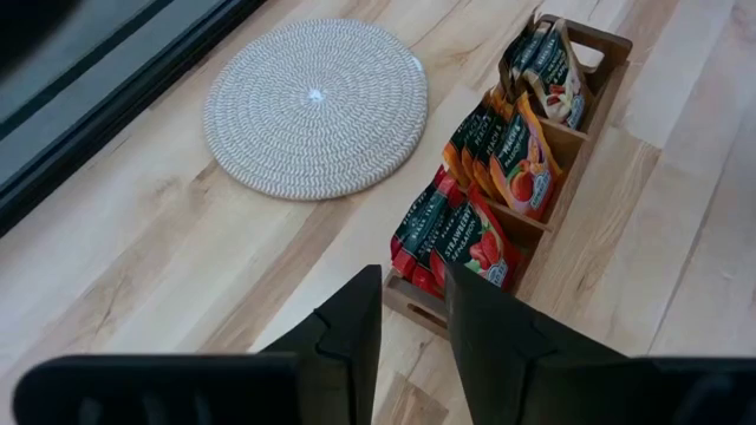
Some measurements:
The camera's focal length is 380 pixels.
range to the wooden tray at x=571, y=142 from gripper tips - 20.9 cm.
